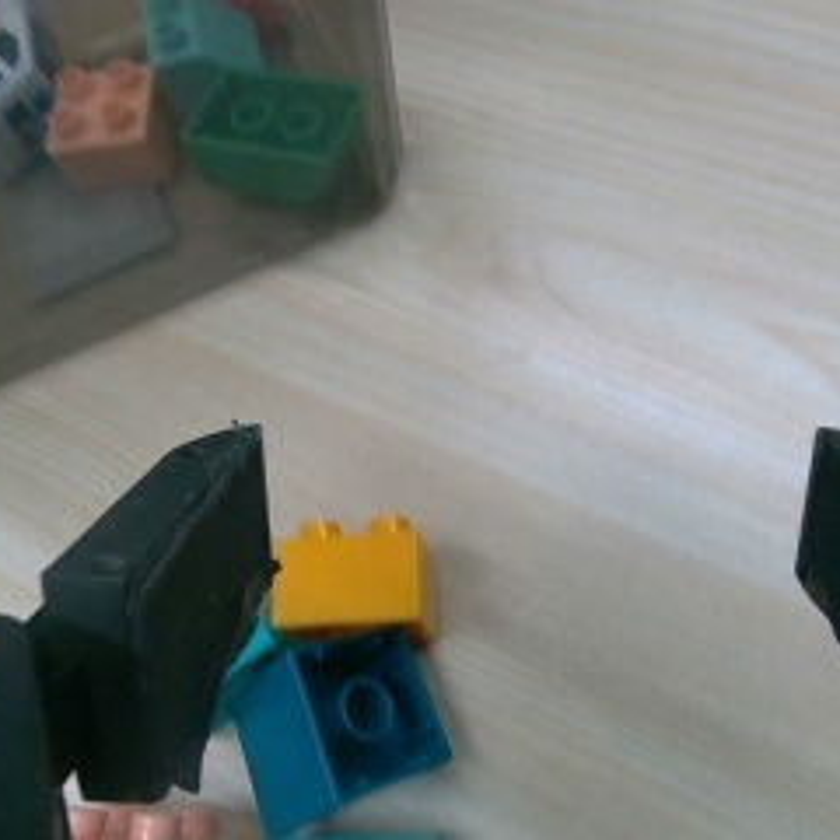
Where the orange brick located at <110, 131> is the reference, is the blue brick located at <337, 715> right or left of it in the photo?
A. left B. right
B. right
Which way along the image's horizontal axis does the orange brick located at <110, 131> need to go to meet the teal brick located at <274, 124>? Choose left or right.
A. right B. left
A. right
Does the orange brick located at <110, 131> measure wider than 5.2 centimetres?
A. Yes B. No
B. No
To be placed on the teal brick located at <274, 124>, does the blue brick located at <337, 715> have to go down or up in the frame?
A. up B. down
A. up
